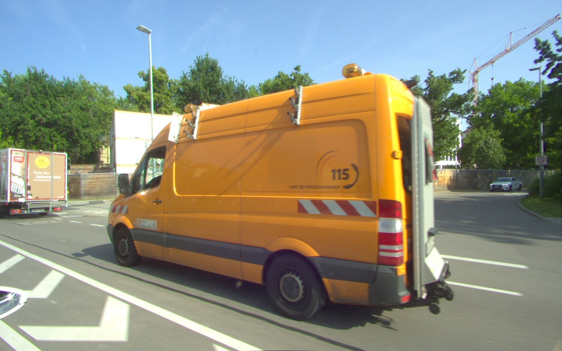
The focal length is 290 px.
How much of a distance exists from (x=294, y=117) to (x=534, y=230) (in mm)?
10285

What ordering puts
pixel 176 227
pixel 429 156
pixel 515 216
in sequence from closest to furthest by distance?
pixel 429 156, pixel 176 227, pixel 515 216

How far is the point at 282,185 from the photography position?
3.27m

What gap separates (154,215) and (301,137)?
9.33 feet

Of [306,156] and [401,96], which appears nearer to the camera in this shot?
[401,96]

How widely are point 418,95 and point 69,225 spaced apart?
1241 cm

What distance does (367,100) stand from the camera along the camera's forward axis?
2.82 metres

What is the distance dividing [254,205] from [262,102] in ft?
4.06

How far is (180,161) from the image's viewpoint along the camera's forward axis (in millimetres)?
4324

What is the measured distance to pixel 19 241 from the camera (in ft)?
24.7

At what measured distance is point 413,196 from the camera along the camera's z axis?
8.26 ft

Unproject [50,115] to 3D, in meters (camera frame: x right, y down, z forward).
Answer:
(-29.32, -7.95, 36.53)

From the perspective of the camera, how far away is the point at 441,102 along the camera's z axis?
2.61m

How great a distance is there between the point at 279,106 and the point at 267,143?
0.44m

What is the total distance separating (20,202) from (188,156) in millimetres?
13960

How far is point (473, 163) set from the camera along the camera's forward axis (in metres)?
45.1

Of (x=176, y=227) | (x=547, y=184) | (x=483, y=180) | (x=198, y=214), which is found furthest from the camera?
(x=483, y=180)

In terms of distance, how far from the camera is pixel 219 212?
377 centimetres

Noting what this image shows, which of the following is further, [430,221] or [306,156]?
[306,156]

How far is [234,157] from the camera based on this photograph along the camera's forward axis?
12.2ft

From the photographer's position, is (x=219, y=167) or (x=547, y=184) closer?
(x=219, y=167)

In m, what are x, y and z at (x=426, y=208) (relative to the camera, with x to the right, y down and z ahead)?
(1.38, 0.25, 2.73)

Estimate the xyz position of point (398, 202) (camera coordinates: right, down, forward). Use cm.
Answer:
(104, 19, 255)
